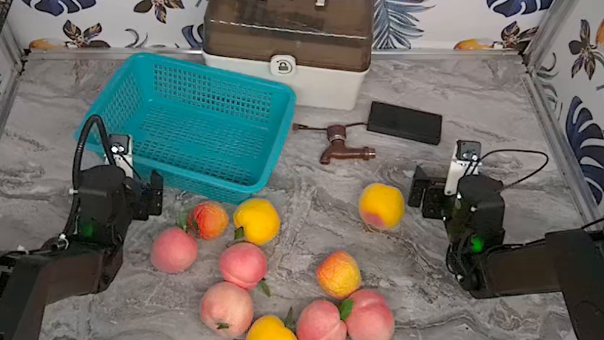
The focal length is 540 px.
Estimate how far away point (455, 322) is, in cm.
86.6
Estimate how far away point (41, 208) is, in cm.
100.0
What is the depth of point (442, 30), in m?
1.246
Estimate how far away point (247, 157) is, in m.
1.047
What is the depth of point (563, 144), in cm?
114.8
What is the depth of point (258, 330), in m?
0.812
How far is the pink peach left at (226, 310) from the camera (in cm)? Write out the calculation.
Endpoints: (226, 282), (226, 339)
Real span ≈ 8.6 cm
Apparent span = 339 − 282 = 57 px
Distance = focal length × real span / apparent span = 540 × 8.6 / 57 = 81.5 cm
